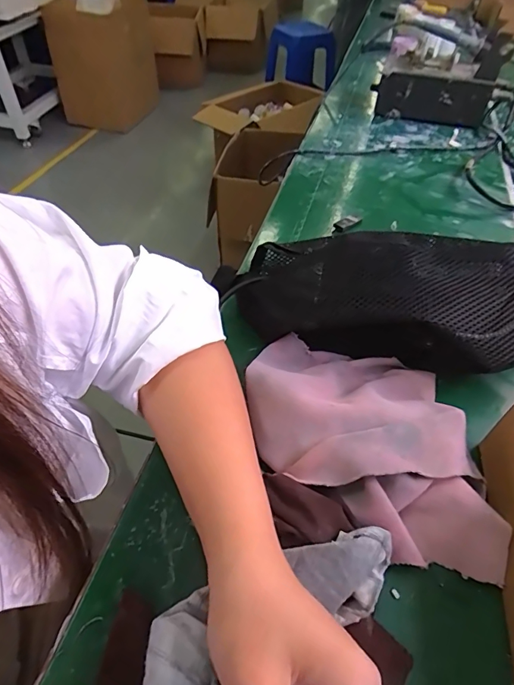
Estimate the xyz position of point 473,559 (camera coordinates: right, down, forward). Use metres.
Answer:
(0.129, 0.130, 0.244)

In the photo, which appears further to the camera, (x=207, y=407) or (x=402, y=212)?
(x=402, y=212)

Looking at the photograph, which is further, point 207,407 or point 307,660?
point 207,407

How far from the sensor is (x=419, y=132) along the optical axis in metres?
0.731

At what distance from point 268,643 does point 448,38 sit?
3.124 ft

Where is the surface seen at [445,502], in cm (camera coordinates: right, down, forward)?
(11.5, 9.8, 25.1)

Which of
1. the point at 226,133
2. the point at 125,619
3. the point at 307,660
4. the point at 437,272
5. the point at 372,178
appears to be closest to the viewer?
the point at 307,660

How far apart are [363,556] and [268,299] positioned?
217 millimetres

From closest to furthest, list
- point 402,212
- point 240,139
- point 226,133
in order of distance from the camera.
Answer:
1. point 402,212
2. point 240,139
3. point 226,133

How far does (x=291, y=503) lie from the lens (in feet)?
0.830

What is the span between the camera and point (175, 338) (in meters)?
0.283

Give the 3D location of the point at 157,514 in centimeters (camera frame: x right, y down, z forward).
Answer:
(-6.7, 11.5, 27.4)

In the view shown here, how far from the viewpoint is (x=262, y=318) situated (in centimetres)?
37.4

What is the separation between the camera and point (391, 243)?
1.148 feet

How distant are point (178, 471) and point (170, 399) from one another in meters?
0.046

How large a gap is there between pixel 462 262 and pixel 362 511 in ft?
0.703

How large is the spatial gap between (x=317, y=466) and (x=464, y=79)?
0.745m

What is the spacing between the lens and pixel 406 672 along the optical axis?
0.217 metres

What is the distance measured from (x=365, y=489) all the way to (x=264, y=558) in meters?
0.083

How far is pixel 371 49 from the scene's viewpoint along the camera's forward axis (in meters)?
1.111

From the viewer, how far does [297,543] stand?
23.9 centimetres

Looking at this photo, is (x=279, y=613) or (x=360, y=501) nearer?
(x=279, y=613)

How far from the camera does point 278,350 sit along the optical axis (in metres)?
0.360
